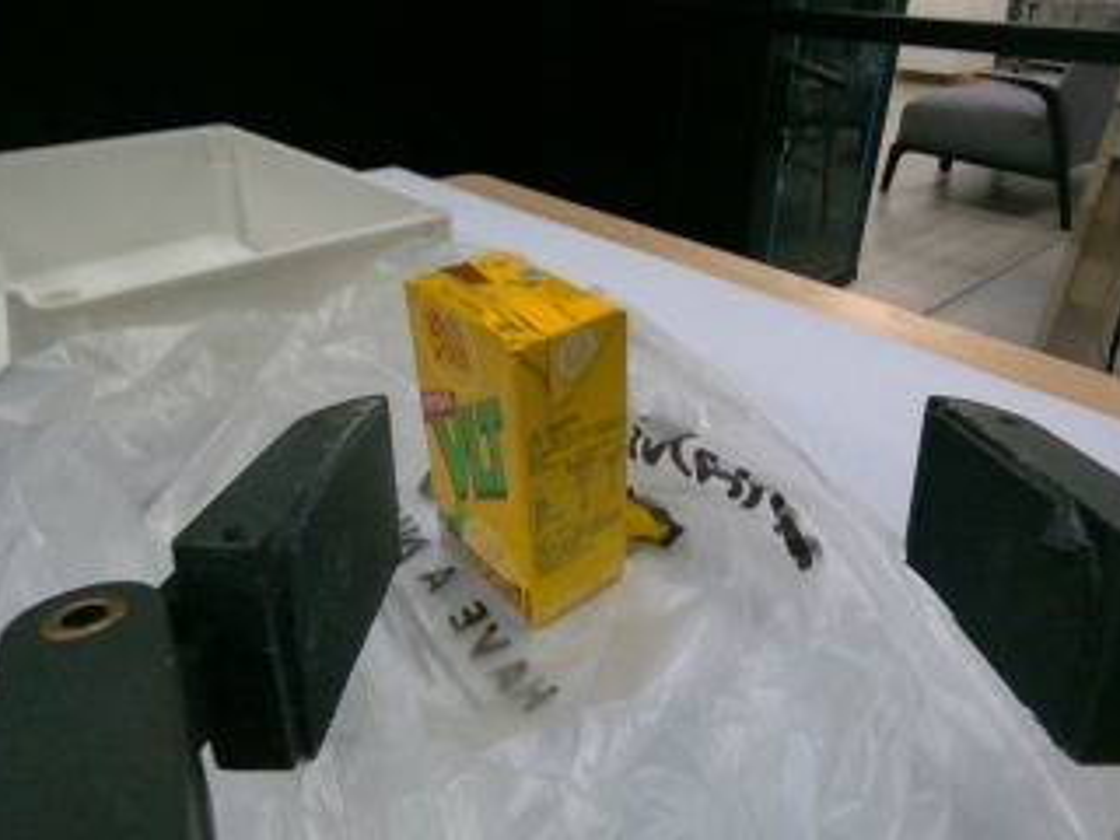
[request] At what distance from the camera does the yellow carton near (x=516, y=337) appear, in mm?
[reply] I'd estimate 207 mm.
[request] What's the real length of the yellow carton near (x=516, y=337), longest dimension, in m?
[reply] I'd put the yellow carton near (x=516, y=337) at 0.119 m.
